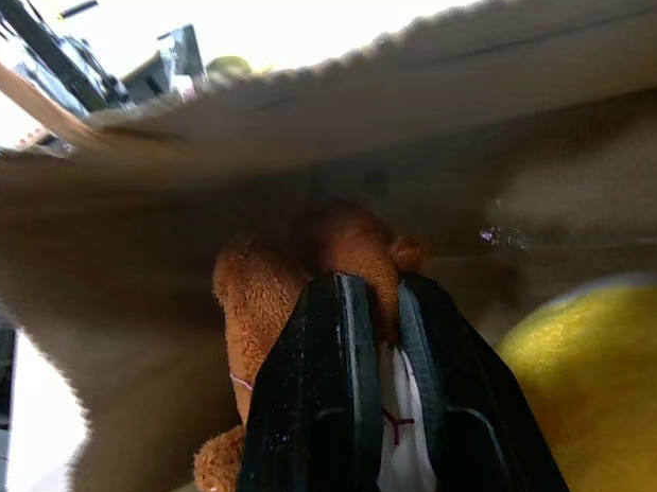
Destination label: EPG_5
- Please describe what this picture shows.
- A black two-fingered gripper reaches into a brown paper bag around a brown plush toy with a white part, while a yellow fuzzy object lies to the right.
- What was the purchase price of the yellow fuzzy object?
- The price of the yellow fuzzy object cannot be determined from the photo.
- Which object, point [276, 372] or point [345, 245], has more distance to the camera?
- Point [345, 245]
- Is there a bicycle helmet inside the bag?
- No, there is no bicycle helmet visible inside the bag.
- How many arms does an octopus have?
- An octopus has eight arms.
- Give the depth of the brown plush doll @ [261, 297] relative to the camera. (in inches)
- About 4 in
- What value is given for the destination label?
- The destination label is EPG_5.
